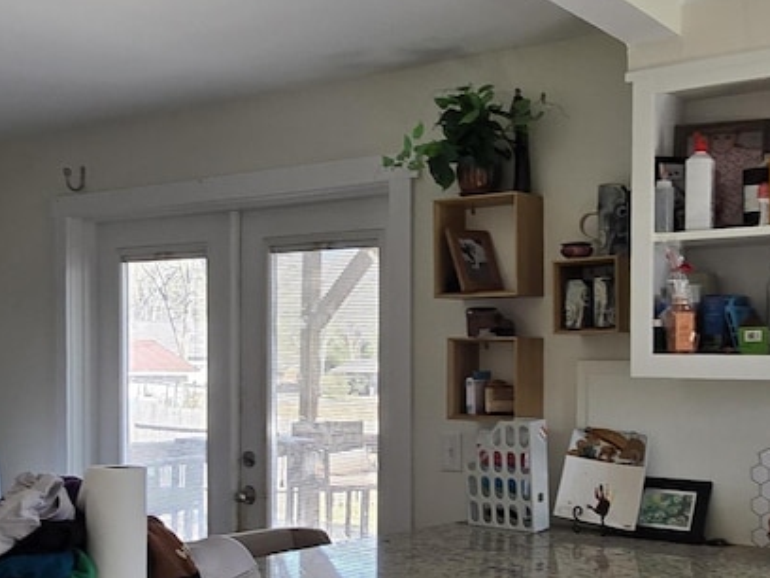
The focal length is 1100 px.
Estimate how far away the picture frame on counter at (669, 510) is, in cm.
295.7
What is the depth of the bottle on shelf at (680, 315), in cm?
281.1
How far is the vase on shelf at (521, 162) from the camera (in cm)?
326.8
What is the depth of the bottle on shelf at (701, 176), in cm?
276.0
